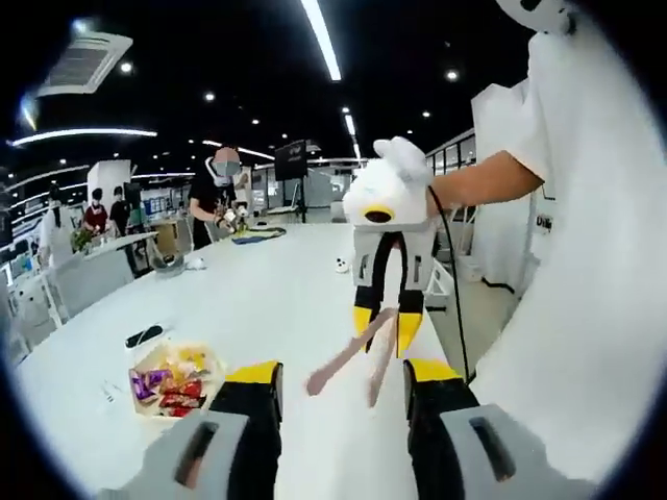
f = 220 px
Input: Estimate the camera's range to the spot at (154, 320).
Output: I'd estimate 17.5 inches.
Input: How far does the spot at (154, 320) sit from the spot at (194, 135)?
Output: roughly 207.2 inches
Input: What is the Euclidean distance between the spot at (227, 359) and the spot at (492, 121)?
Output: Around 135.4 inches, point to point.
Input: Depth check: which is nearer the camera, the spot at (441, 350) or the spot at (391, 444)?
Output: The spot at (391, 444) is the nearer one.
Input: What's the range from the camera to the spot at (245, 307)?
Output: Somewhere near 22.0 inches.
